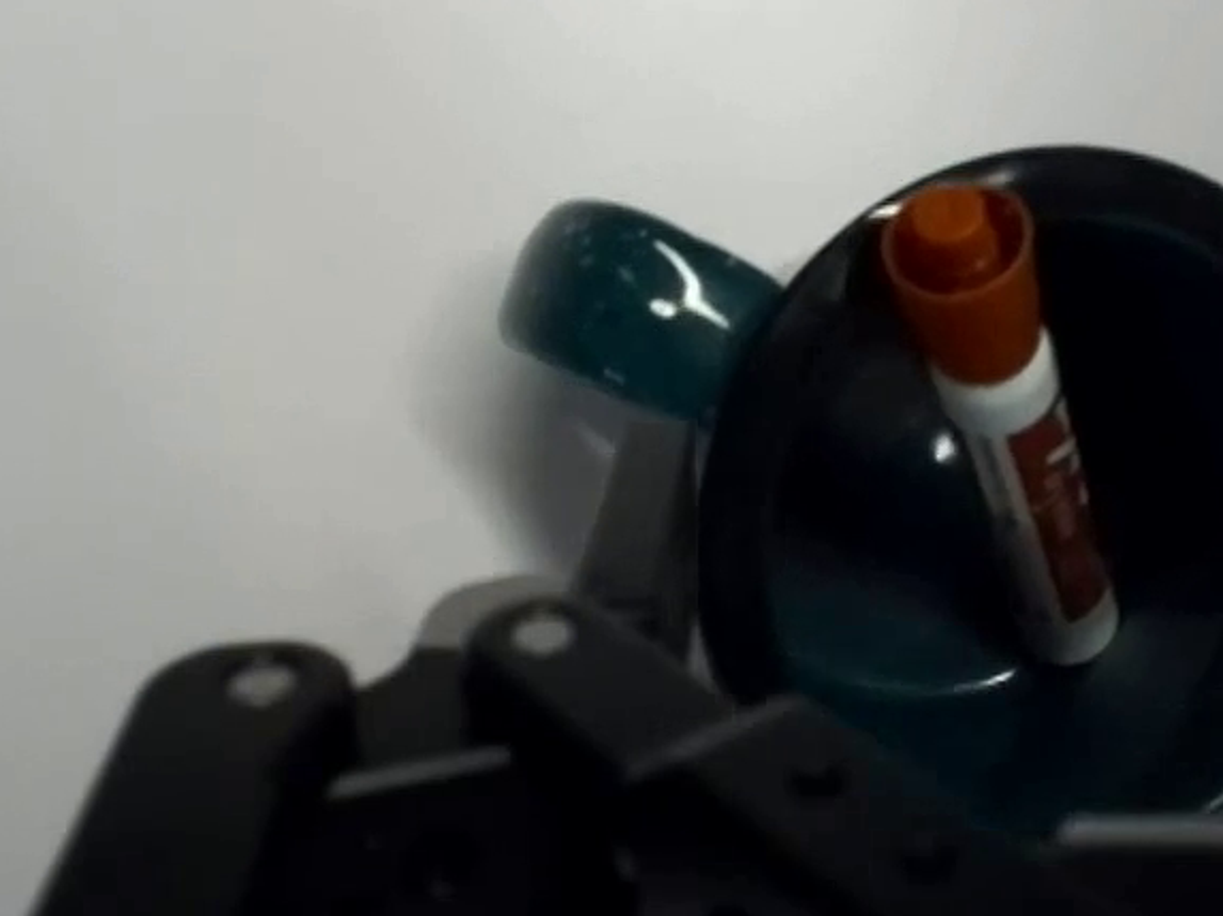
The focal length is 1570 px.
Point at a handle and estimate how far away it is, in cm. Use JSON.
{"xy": [632, 306], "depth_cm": 21.7}
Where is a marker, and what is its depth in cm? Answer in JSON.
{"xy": [1027, 449], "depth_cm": 21.8}
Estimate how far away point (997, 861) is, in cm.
8.5
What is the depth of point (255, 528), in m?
0.271
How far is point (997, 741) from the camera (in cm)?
26.3
